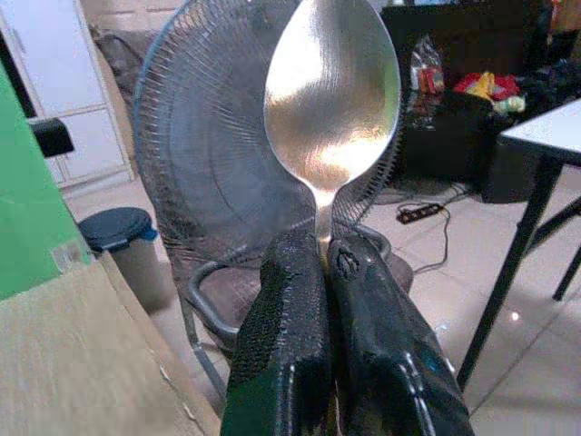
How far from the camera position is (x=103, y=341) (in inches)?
9.28

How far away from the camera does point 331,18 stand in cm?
10.9

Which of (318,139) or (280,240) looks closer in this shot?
(280,240)

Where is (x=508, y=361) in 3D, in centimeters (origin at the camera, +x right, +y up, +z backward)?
(55.6, -37.1, -95.9)

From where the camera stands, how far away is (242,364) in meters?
0.061

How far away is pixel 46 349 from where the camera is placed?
0.771ft

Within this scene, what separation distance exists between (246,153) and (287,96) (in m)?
0.409

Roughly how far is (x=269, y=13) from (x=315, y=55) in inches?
16.46

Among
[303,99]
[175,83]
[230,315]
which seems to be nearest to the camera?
[303,99]

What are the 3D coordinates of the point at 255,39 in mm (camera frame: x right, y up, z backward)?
(-51, 229, -472)

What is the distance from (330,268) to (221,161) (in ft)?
1.480

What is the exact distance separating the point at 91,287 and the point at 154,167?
24.3 centimetres

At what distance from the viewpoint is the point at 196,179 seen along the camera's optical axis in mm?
507

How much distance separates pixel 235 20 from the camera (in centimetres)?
46.0

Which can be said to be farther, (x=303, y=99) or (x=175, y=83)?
(x=175, y=83)

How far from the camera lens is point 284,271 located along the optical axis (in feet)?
0.241

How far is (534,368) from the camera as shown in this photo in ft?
3.078

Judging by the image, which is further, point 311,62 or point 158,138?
point 158,138

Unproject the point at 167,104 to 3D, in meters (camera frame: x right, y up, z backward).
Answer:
(-0.162, 0.144, -0.468)

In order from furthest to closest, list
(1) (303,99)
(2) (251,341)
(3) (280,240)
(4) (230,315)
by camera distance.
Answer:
(4) (230,315), (1) (303,99), (3) (280,240), (2) (251,341)

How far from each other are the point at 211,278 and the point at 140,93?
377mm

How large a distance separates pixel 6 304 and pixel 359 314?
12.27 inches

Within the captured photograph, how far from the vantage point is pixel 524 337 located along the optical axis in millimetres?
1018
